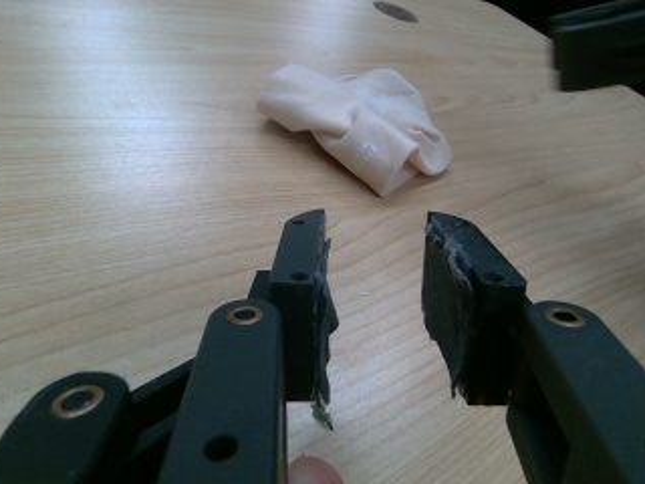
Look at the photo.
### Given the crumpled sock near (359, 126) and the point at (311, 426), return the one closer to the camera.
The point at (311, 426), it seems.

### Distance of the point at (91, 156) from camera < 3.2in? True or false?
False.

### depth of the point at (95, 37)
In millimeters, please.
It's 233mm away.

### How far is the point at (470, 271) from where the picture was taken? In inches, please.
3.2in or so.

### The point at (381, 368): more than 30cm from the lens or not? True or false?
False.

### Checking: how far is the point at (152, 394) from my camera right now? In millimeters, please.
Estimated at 68mm.

